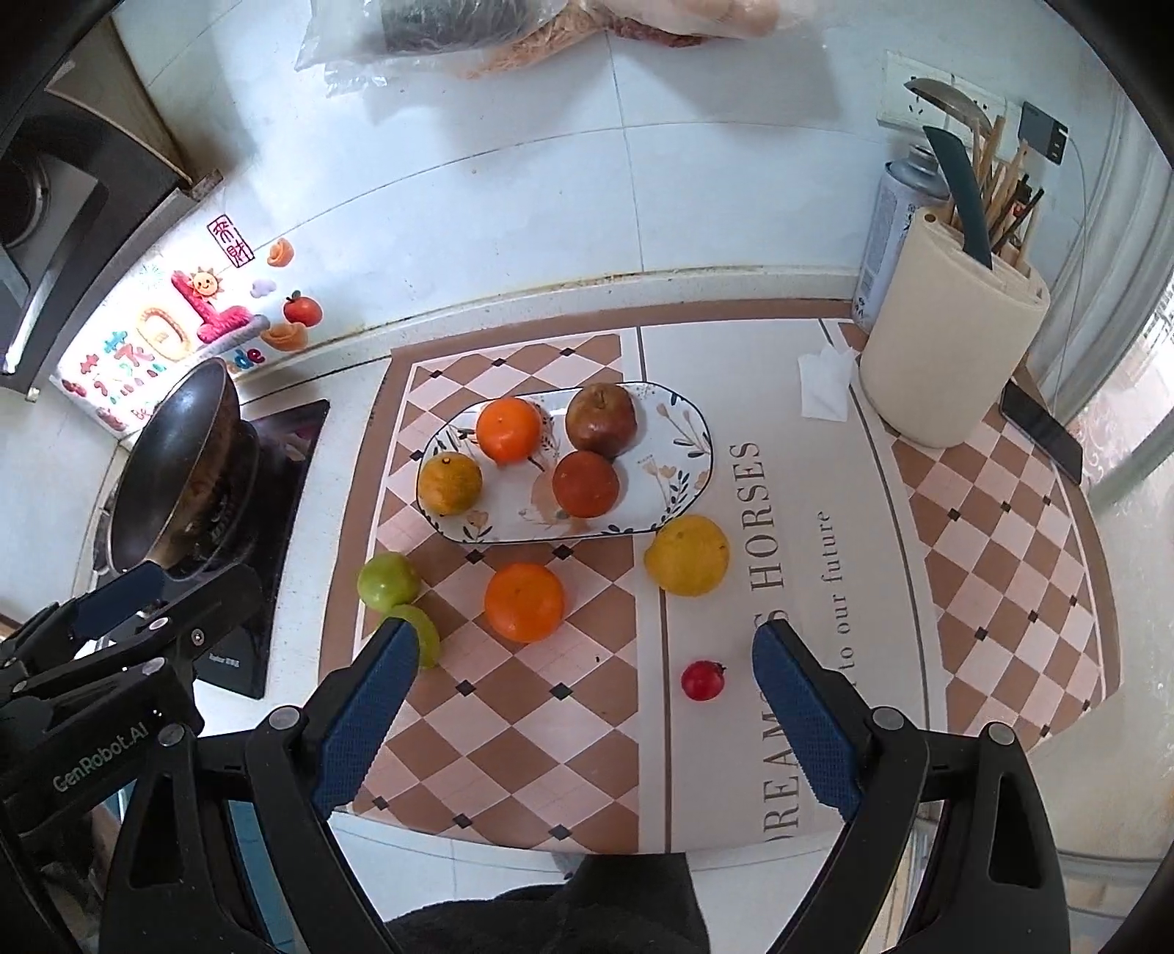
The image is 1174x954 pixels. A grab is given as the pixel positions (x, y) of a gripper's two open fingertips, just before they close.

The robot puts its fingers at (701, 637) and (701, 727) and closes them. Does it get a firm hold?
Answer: Yes

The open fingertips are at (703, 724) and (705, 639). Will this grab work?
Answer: Yes

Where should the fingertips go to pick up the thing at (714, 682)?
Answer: [[682, 656], [722, 707]]

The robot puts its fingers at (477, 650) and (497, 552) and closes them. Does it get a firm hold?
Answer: No

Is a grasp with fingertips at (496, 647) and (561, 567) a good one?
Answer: Yes

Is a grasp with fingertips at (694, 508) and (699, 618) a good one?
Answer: Yes

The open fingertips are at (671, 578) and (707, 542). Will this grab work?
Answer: No

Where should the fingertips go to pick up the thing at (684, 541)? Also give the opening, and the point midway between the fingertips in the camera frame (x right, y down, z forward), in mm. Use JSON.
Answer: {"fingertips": [[634, 554], [739, 566]], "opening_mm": 83, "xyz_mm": [78, 48, 341]}

